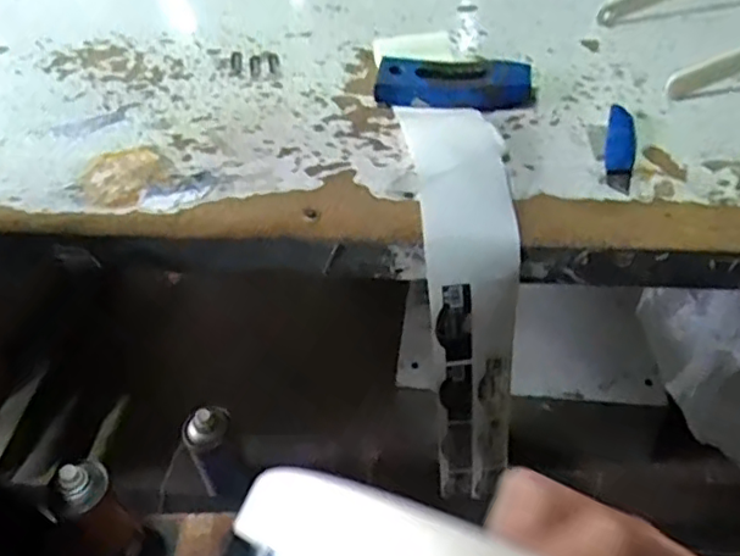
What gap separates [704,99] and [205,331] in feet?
2.753

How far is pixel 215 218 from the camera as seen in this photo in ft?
1.780

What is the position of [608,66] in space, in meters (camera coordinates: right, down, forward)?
(0.223, -0.198, 0.665)

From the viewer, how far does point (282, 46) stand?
0.742 meters

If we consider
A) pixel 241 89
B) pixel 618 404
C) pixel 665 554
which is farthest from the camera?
pixel 618 404

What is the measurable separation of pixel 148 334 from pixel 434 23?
0.714 meters

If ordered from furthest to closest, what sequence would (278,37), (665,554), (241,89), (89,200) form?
1. (278,37)
2. (241,89)
3. (89,200)
4. (665,554)

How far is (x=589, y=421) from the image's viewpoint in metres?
1.012

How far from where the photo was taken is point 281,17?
77.8 cm

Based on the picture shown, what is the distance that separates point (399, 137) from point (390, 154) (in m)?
0.021

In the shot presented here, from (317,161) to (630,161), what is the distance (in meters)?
0.249

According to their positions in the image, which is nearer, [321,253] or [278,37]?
[321,253]

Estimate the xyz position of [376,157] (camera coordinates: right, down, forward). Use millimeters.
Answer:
(5, -99, 591)

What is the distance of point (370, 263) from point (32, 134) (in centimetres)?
33.1

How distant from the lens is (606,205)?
1.756 feet

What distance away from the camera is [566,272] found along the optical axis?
0.534 meters

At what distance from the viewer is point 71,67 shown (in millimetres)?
726

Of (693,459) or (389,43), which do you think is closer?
(389,43)

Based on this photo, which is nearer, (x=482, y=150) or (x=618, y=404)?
(x=482, y=150)

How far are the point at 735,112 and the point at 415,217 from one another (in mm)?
329

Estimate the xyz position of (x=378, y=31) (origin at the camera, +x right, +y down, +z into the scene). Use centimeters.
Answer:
(0.9, -25.8, 75.2)

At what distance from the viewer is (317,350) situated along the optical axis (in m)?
1.166

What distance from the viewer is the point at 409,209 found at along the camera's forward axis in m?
0.539
